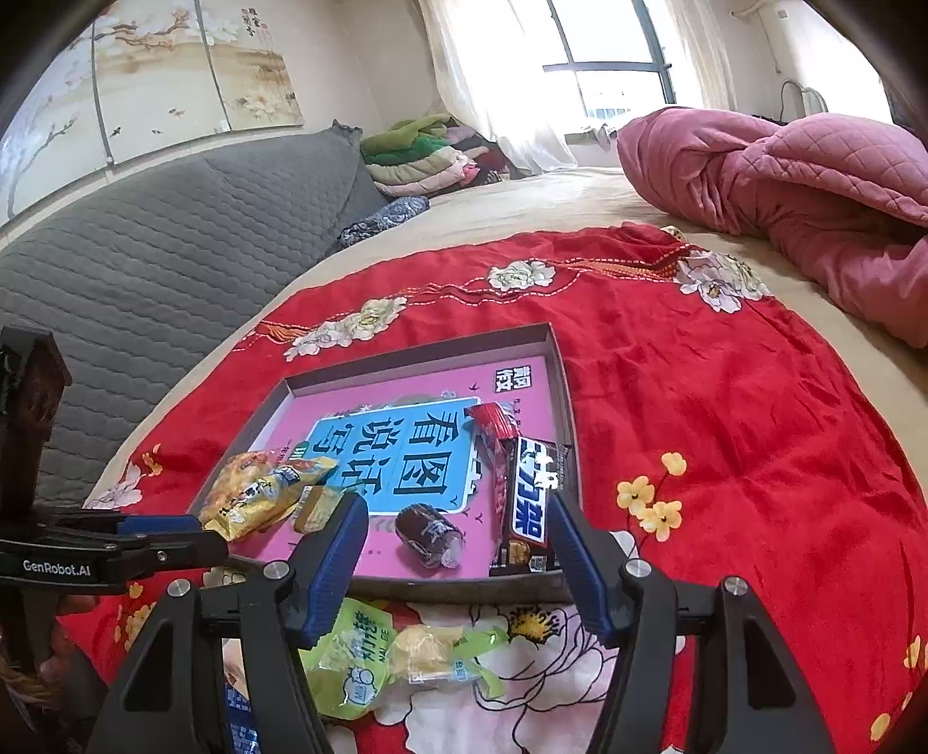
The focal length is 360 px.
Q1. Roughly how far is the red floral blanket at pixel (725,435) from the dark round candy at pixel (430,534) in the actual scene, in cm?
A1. About 20.2 cm apart.

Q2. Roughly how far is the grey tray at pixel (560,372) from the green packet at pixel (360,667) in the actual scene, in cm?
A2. About 22.1 cm apart.

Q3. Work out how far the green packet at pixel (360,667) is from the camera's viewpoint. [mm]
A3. The depth is 115 mm.

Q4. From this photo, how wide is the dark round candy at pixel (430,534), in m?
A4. Somewhere near 0.024 m.

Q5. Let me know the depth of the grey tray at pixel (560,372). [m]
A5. Approximately 0.249 m.

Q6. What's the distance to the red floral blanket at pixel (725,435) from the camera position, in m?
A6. Roughly 0.192 m from the viewpoint.

